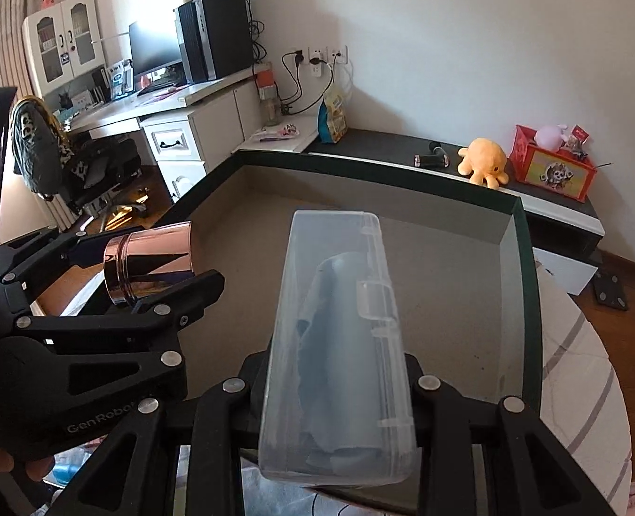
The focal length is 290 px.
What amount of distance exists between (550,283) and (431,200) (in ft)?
0.453

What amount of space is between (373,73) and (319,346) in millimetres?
1223

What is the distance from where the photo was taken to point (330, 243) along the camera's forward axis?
130mm

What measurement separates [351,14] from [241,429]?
128.3 cm

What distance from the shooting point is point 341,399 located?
0.245ft

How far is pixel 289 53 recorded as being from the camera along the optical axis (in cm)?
104.5

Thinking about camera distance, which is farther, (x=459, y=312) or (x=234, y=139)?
(x=234, y=139)

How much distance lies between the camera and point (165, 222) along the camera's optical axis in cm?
22.2

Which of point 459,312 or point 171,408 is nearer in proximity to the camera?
point 171,408

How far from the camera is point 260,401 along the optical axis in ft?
0.248

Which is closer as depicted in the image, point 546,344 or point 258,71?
point 546,344

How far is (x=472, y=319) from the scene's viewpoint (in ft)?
0.616

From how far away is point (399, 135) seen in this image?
1.134 m

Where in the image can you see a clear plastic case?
[339, 336]

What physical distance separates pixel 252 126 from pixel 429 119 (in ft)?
2.477

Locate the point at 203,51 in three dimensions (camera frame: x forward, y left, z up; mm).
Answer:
(835, 442, 786)

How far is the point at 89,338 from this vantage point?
79 millimetres

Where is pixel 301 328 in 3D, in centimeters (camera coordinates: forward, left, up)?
(9.8, 0.6, -2.4)
